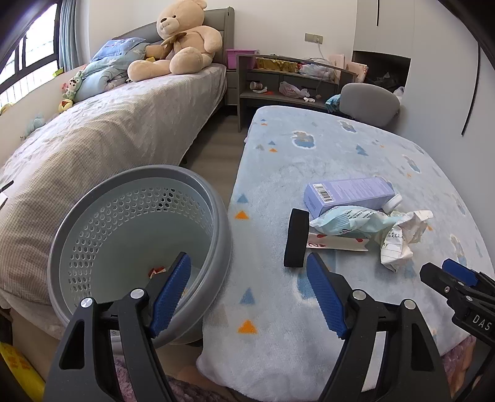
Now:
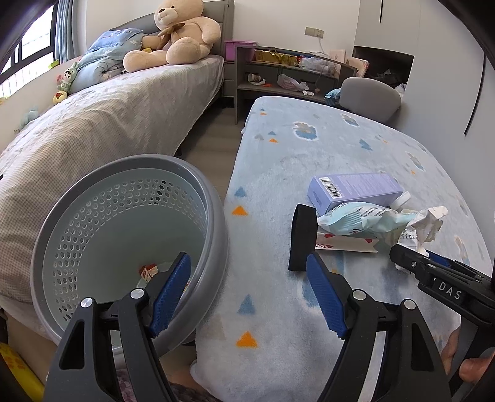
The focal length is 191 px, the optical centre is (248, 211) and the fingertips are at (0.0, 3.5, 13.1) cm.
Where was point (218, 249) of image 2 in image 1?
[223, 248]
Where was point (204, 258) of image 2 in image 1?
[211, 255]
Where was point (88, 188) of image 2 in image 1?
[100, 196]
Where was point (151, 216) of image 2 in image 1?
[160, 221]
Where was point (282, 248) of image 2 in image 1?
[279, 247]
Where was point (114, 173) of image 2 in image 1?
[125, 182]
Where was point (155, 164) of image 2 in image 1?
[163, 173]
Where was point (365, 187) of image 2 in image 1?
[356, 191]
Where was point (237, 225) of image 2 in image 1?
[239, 228]
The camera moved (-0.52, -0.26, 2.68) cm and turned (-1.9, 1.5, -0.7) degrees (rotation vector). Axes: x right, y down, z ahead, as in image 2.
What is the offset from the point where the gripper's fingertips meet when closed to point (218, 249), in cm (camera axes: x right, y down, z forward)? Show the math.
Same point in image 1: (223, 248)
Lens distortion: small
Without the rotation = (223, 248) rotated by (1.9, -1.5, 0.7) degrees = (218, 241)
Shift in y = 241 - 249 = -8 px, too small to triangulate
Depth: about 14.9 cm
Right of the camera = (x - centre x) * depth / focal length = (218 - 248) * 14.9 / 191 = -2.3 cm
Down from the camera = (y - centre y) * depth / focal length = (249 - 211) * 14.9 / 191 = 3.0 cm
Offset = (right, down, depth) - fingertips = (-2.3, 3.0, 14.9) - (0.0, 3.5, 13.1) = (-2.3, -0.5, 1.8) cm
Between the fingers? no
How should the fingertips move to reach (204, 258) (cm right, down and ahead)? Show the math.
Same point in image 1: (211, 255)
Lens distortion: too large to triangulate
Depth: about 13.7 cm
Right of the camera: about -3.3 cm
Down from the camera: about 3.5 cm
Offset = (right, down, depth) - fingertips = (-3.3, 3.5, 13.7) - (0.0, 3.5, 13.1) = (-3.3, 0.0, 0.6) cm
Between the fingers? maybe
